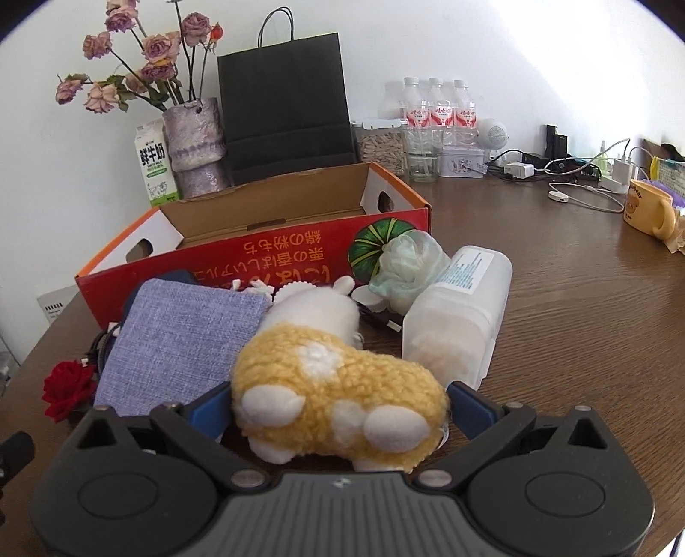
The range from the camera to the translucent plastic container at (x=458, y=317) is 14.1 cm.
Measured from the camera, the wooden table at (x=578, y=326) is 20.7 cm away.
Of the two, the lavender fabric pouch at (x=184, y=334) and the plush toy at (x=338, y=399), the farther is the lavender fabric pouch.
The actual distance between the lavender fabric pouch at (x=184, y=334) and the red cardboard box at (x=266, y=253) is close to 9.2 cm.
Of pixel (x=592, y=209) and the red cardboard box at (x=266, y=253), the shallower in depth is the red cardboard box at (x=266, y=253).
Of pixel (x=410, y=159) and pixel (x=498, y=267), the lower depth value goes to pixel (x=498, y=267).
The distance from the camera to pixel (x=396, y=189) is 31.0 cm.
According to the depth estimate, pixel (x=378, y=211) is 37.3 cm from the camera.
